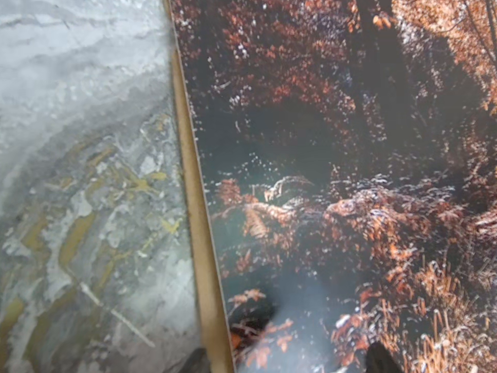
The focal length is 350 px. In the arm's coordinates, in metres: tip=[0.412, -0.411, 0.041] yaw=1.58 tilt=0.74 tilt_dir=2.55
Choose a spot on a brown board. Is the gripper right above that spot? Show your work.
Brown board: pixel (199, 224)
Spot straight below the gripper: (256, 345)
Gap right in the picture ≈ -0.019 m
Gap up in the picture ≈ 0.036 m
Picture right, in the arm's axes = (cos(yaw), sin(yaw)) = (cos(1.58), sin(1.58)) = (-0.009, 1.000)
Picture up, in the arm's axes = (-sin(yaw), cos(yaw)) = (-1.000, -0.009)
Move = gap right * picture right + gap up * picture up = -0.019 * (-0.009, 1.000) + 0.036 * (-1.000, -0.009) = (-0.036, -0.019) m
Goal = tip + move = (0.412, -0.411) + (-0.036, -0.019) = (0.376, -0.430) m
Distance to move = sqrt((-0.036)^2 + (-0.019)^2) = 0.041 m
Lined up (within 0.02 m)? 0.041 >= 0.02, so no
